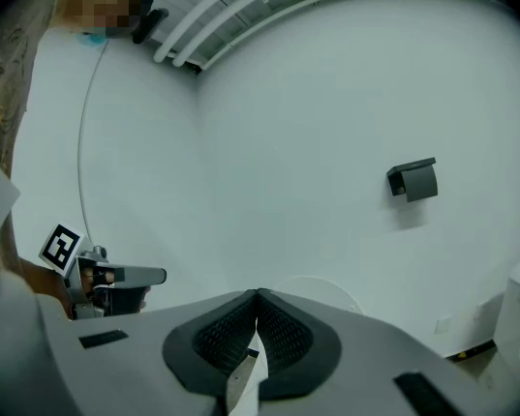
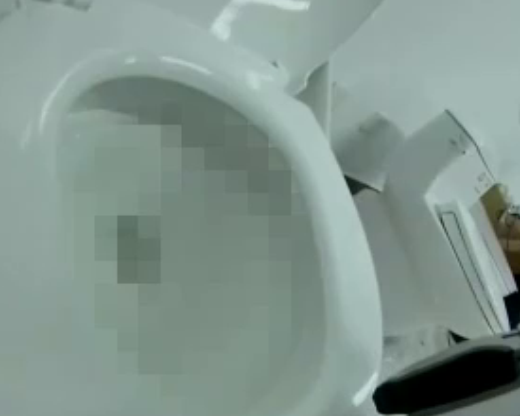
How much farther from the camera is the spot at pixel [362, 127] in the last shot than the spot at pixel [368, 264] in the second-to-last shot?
0.568 m.
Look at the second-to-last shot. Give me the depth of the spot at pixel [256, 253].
0.817 m.
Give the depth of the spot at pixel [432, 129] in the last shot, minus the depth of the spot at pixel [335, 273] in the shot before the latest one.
0.291 m.
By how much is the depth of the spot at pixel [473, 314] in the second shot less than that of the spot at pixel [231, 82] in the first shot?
0.279 m.
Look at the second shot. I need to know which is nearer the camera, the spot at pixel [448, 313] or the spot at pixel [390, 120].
The spot at pixel [448, 313].
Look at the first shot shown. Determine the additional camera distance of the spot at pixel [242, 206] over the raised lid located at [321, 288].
0.515 m.
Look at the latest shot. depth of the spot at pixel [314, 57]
0.389 m.
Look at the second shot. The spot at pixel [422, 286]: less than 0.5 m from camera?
No.
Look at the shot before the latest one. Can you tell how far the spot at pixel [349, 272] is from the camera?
0.559 m.
